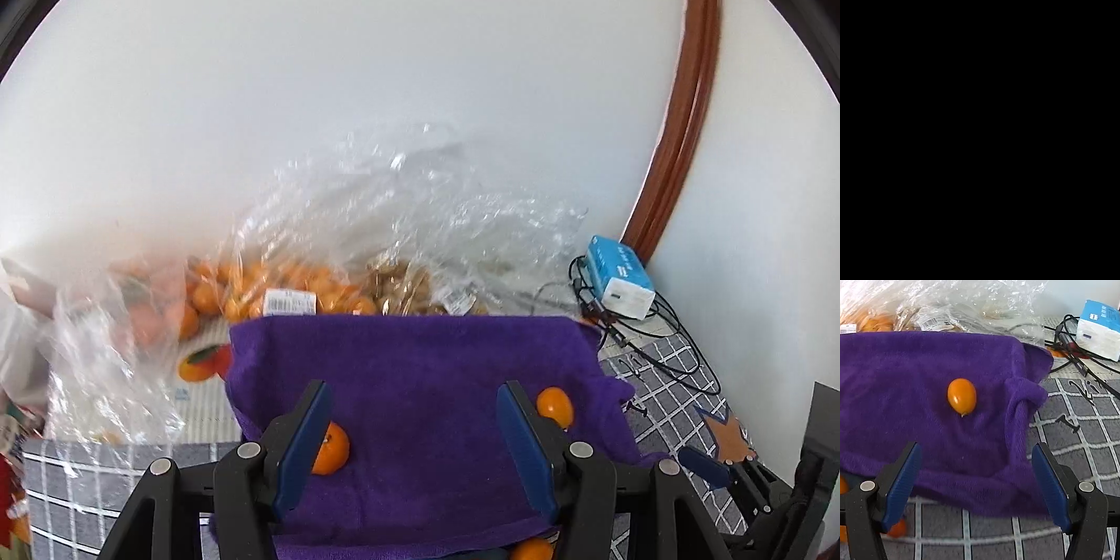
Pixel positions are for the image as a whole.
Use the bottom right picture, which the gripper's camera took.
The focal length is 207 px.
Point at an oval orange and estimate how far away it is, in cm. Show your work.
Position in the image: (962, 396)
Edges: (950, 383), (975, 408)
Size in pixels = √((975 - 950)² + (408 - 383)²) = 35 px
Actual size ≈ 3.9 cm
Distance = focal length × actual size / size in pixels = 207 × 3.9 / 35 = 23.1 cm
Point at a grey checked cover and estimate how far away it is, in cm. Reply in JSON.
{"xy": [1090, 432], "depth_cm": 20.8}
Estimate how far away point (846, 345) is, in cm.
29.5
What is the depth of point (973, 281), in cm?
31.6
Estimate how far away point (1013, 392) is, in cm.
20.8
